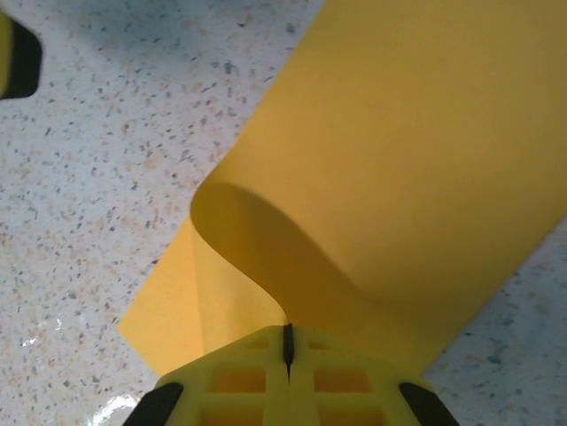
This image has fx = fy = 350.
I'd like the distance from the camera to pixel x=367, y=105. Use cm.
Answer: roughly 11 centimetres
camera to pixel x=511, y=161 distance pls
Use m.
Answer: roughly 0.10 metres
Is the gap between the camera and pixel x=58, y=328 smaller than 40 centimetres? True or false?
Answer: true
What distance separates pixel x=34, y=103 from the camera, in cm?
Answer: roughly 17 centimetres
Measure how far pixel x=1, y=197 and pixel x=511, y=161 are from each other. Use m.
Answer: roughly 0.22 metres
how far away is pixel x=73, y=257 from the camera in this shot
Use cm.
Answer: roughly 15 centimetres
